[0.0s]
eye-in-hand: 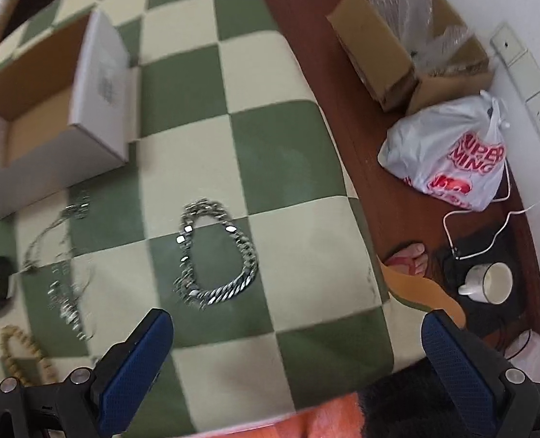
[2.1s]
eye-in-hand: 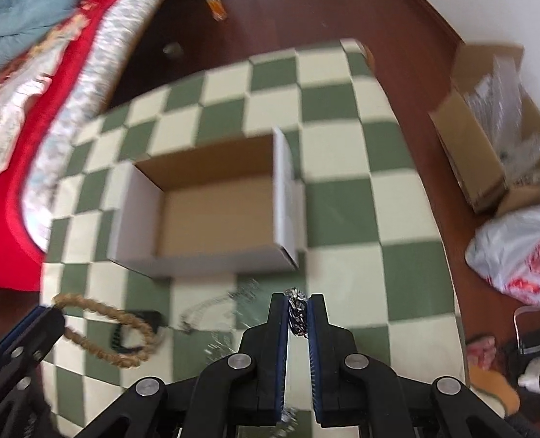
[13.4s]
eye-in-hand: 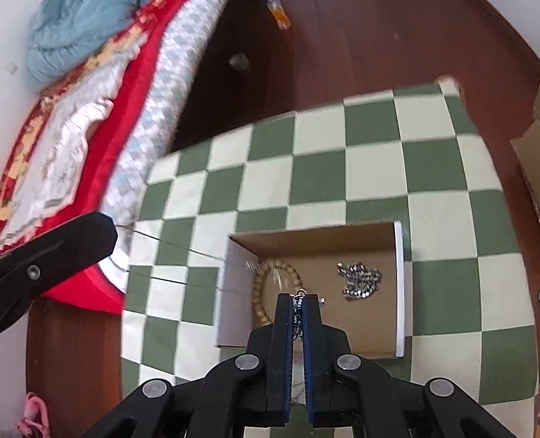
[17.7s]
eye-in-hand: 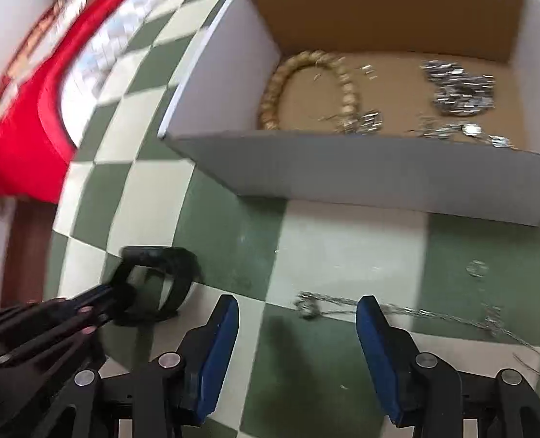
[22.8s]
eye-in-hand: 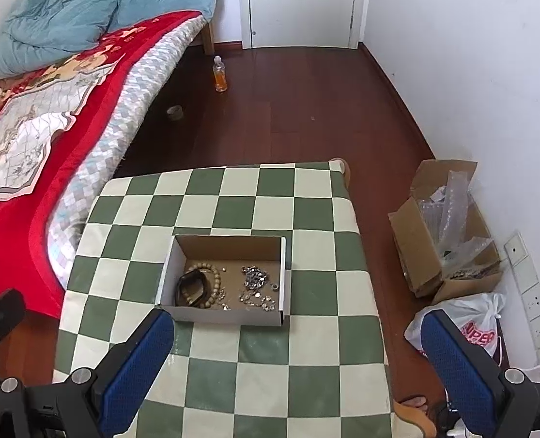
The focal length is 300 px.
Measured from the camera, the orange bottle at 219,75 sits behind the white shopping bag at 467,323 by 39.6 in.
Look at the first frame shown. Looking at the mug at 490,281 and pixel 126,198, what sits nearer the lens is pixel 126,198.
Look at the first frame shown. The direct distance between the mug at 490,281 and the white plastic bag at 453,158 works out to 10.9 in.
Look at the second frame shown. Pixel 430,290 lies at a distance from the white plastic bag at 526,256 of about 17.7 in.
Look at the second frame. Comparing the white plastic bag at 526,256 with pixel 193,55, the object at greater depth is pixel 193,55.
